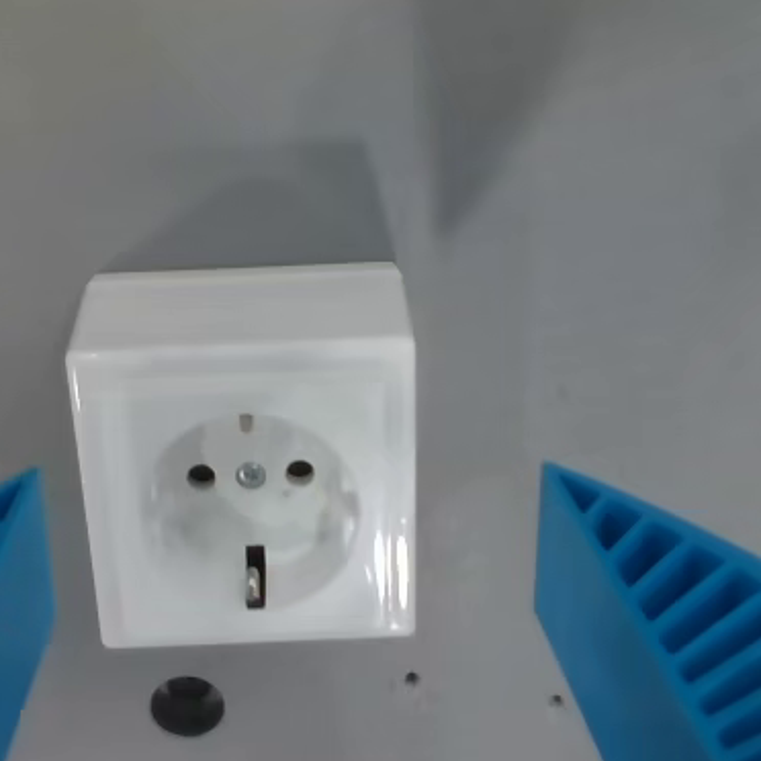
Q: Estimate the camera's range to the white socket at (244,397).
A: Around 21.5 centimeters
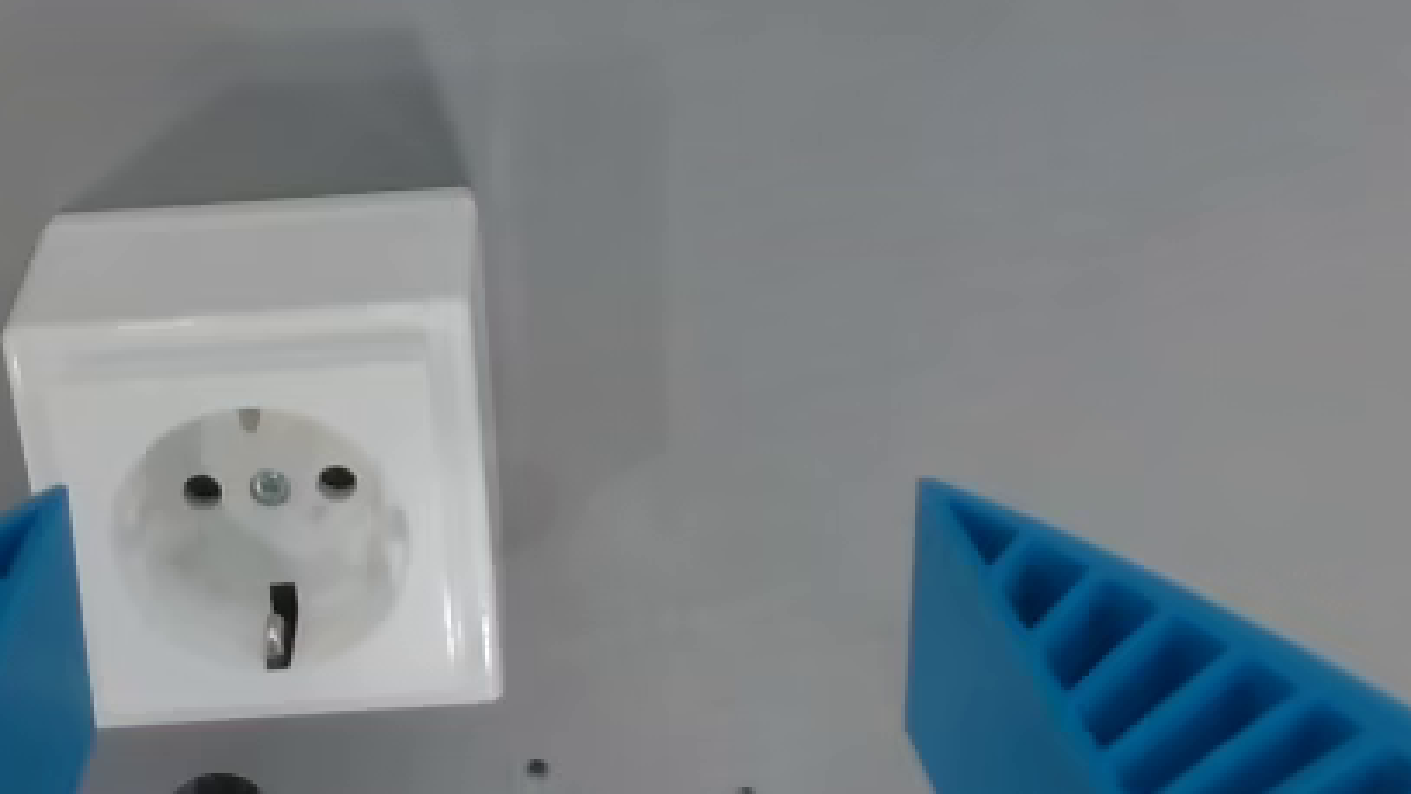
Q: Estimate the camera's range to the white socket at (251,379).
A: Around 27.1 centimeters
